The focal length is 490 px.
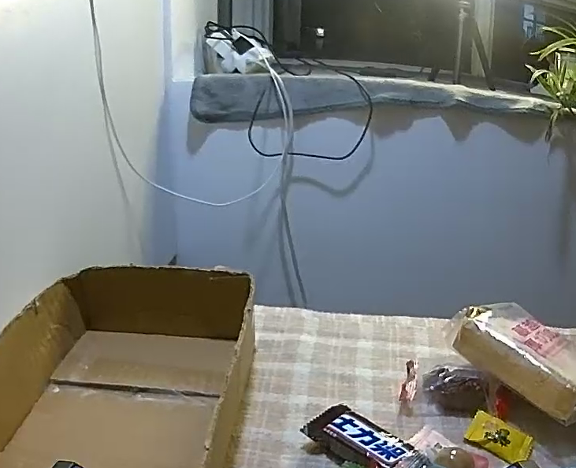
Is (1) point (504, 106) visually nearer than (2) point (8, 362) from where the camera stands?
No

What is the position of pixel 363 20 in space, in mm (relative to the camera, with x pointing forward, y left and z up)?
(1446, -233, 695)

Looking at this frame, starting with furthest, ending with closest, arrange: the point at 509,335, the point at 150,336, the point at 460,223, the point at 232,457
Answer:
the point at 460,223 → the point at 150,336 → the point at 509,335 → the point at 232,457

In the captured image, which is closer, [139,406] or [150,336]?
[139,406]

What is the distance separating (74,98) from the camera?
0.516m

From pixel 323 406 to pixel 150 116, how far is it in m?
0.572

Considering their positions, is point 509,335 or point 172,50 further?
point 172,50

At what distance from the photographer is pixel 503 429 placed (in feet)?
0.950

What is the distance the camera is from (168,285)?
39.8cm

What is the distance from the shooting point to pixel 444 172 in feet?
2.592

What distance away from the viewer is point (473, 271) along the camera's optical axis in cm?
83.7

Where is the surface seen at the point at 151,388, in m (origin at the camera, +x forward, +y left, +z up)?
(0.339, 0.103, -0.112)

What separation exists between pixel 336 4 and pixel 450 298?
3.428 feet

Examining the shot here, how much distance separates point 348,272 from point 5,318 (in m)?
0.600

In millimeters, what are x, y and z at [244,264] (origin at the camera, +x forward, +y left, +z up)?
(894, 80, -55)

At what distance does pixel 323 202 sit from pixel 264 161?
0.123 metres

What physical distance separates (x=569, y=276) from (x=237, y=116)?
0.668 m

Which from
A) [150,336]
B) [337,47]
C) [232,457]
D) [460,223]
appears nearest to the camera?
[232,457]

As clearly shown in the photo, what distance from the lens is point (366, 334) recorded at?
420mm

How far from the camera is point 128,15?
62.2 cm

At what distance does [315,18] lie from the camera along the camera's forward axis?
1.462 metres

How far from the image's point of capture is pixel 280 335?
416mm

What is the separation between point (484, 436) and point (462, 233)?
57.4 cm
